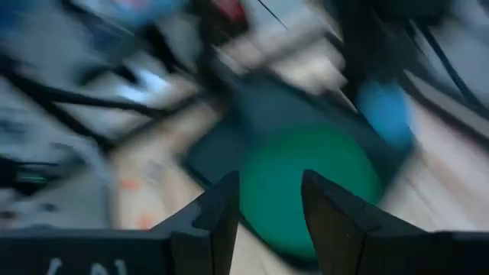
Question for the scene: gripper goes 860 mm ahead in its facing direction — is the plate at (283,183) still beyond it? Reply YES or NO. NO
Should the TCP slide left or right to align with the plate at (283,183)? Right
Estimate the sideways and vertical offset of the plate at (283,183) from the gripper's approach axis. 62 mm to the right, then 214 mm down
